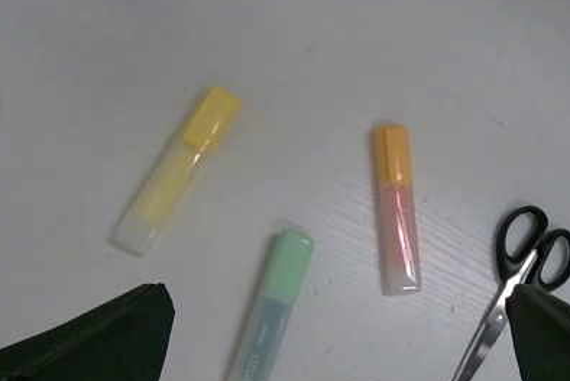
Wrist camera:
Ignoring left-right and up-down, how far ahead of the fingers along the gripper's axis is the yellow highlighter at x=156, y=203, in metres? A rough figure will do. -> 0.15 m
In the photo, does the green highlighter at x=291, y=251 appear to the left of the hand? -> Yes
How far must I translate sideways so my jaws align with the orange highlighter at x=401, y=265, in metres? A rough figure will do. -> 0.03 m to the right
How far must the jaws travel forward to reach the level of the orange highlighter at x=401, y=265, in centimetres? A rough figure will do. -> 14 cm
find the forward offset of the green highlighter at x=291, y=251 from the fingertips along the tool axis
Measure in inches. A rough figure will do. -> 5 in
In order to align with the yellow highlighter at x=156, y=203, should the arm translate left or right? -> Left
